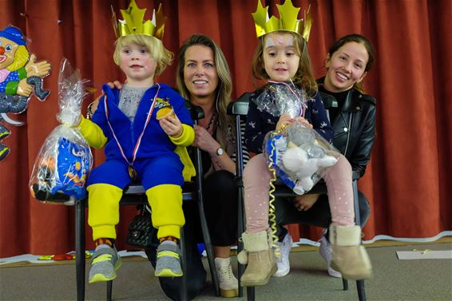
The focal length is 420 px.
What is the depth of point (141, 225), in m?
1.545
